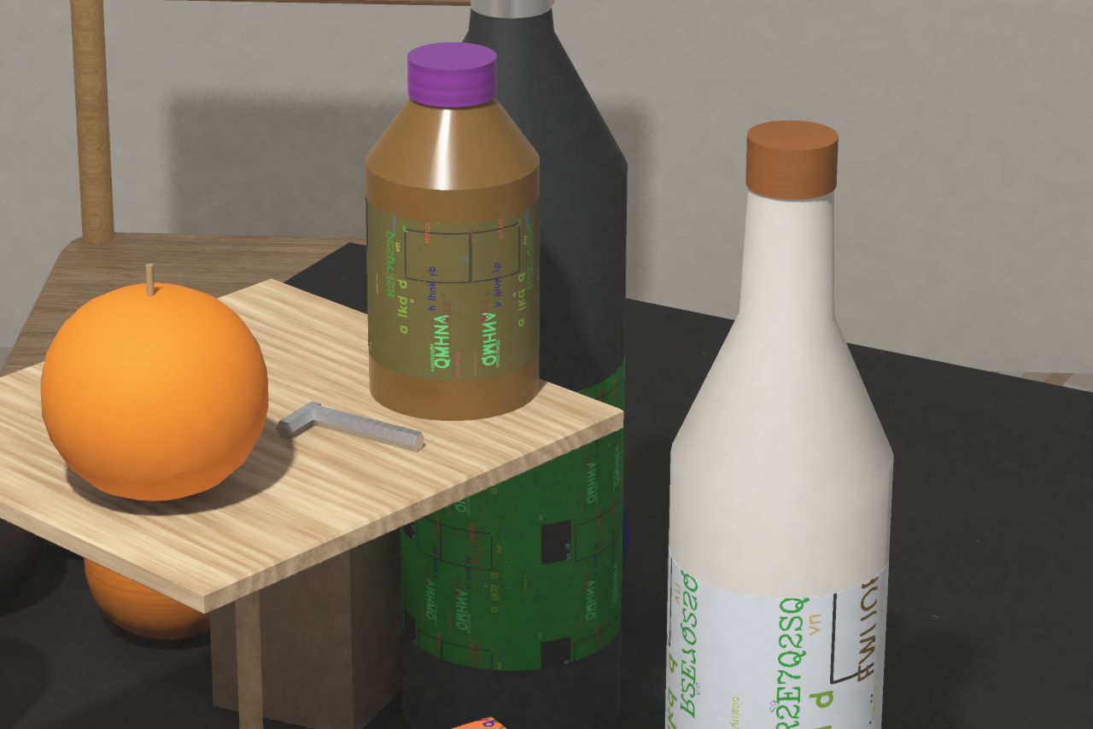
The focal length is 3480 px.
### Can you tell if the hex key seen at 349,426 is closer to the camera than the surface at 564,658? Return a boolean.
true

### how far is the hex key seen at 349,426 from the bottle seen at 780,481 in real life
0.15 m

### Looking at this photo, what's the depth of the bottle seen at 780,481?
1.15 m

### What's the z-distance of the surface at 569,206 from the camera?
1.28 m

